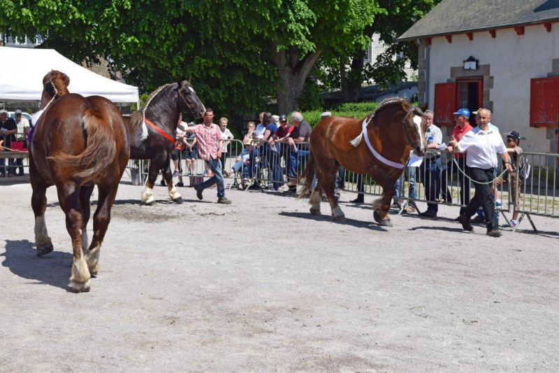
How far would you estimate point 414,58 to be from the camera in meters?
40.4

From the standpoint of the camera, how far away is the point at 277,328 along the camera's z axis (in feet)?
19.6

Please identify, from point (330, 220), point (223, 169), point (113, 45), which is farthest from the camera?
point (113, 45)

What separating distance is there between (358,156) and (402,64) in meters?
30.5

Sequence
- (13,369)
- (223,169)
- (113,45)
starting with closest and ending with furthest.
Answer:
(13,369), (223,169), (113,45)

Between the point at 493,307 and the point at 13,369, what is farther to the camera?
the point at 493,307

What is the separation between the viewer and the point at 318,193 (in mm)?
12961

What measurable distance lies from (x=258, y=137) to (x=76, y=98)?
427 inches

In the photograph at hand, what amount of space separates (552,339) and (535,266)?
10.3 ft

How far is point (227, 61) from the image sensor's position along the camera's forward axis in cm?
3105

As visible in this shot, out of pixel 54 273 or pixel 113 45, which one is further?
pixel 113 45

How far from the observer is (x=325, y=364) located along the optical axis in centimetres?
511

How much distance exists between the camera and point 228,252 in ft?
30.3

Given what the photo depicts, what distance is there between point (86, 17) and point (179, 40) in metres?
3.75

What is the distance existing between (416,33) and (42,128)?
1834cm

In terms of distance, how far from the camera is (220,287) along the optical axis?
7.35 metres

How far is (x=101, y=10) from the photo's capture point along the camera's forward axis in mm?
29750

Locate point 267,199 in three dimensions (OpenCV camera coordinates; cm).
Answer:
(-24, 27, 1562)

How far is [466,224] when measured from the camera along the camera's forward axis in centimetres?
1161

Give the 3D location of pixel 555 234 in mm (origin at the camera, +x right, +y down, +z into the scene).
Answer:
(4197, 722, 11570)

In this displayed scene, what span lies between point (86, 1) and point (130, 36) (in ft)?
7.11

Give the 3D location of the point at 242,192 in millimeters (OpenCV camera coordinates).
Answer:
(-826, 142, 17156)

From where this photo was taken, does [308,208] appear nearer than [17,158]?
Yes
